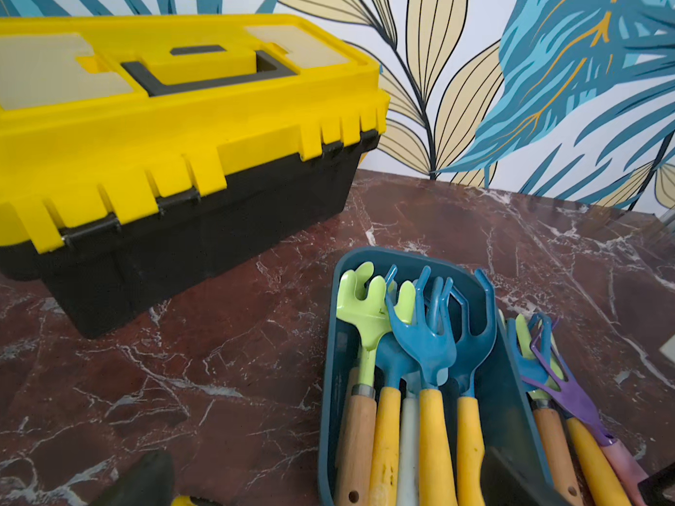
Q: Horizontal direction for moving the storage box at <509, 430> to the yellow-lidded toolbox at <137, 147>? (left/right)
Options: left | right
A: left
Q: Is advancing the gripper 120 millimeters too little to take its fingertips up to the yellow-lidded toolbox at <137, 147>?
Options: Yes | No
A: Yes
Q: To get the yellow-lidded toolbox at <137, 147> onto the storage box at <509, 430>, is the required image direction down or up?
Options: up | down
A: down
